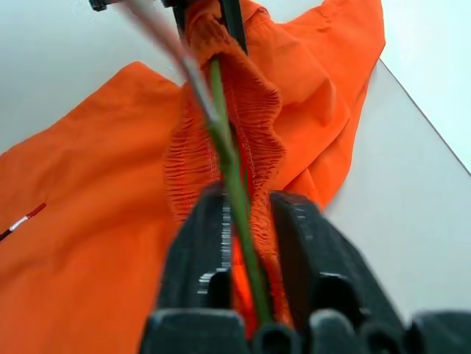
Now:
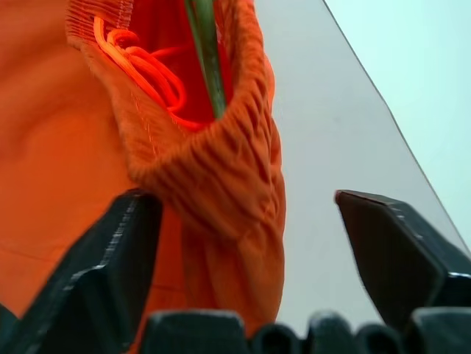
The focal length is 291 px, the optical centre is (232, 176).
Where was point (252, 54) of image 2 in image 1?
moved
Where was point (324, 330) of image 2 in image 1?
on the gripper
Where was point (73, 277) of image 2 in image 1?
on the gripper
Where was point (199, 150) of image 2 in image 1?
moved
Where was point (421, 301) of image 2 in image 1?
on the gripper
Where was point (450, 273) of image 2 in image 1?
on the gripper
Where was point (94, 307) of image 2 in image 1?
on the gripper
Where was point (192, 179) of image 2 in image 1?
moved
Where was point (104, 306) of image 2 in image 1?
on the gripper
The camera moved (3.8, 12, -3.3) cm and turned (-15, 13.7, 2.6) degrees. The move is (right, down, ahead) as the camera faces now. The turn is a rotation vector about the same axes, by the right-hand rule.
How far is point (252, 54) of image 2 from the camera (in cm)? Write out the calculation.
Match in image 1: it moved, so can't triangulate
Estimated depth ≈ 8.4 cm
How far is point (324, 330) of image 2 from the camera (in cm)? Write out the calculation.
Match in image 1: it moves with the camera, so can't triangulate
Estimated depth ≈ 6.3 cm
